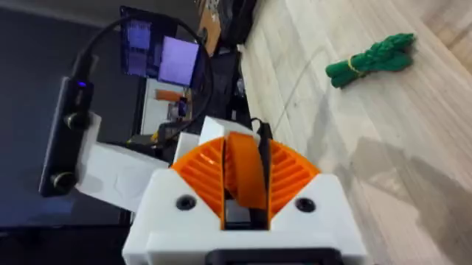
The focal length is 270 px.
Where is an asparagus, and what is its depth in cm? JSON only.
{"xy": [369, 57], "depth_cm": 25.8}
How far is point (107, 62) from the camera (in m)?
2.382
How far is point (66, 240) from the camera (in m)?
1.355
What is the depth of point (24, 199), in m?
1.717
